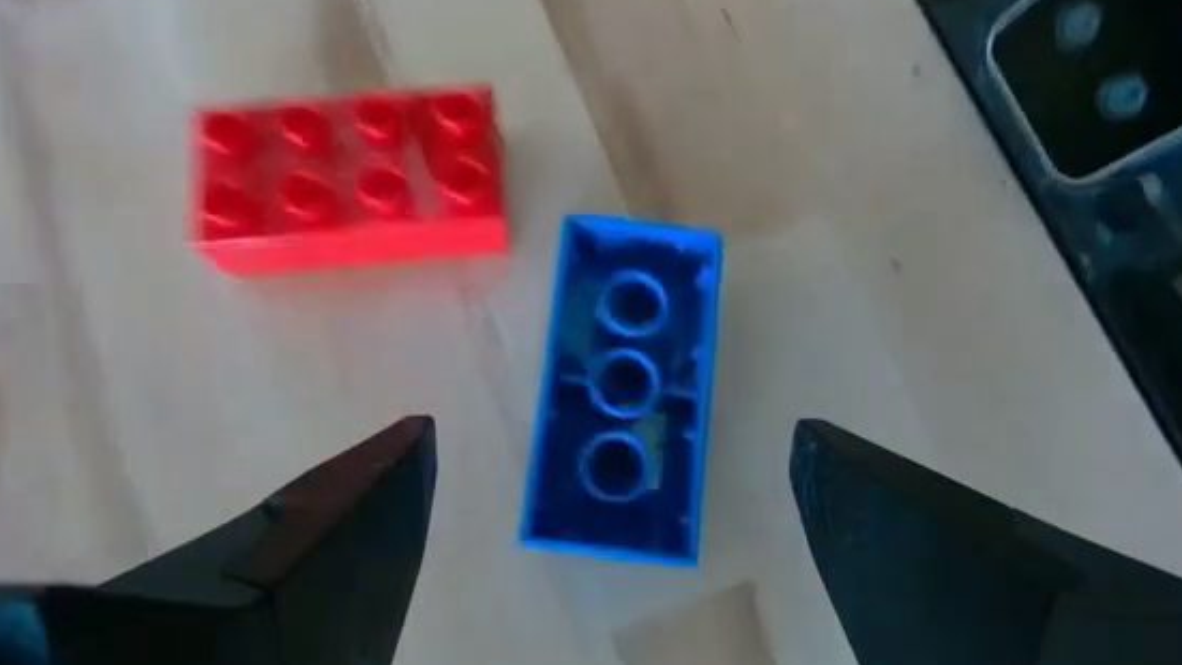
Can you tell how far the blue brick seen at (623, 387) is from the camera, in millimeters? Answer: 137 mm.
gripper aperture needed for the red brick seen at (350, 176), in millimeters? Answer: 35 mm.
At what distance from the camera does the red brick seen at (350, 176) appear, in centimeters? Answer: 14.4 cm.
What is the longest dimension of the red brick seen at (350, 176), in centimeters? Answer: 6.4 cm.
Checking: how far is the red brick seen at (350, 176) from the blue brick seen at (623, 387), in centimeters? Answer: 7.1 cm.
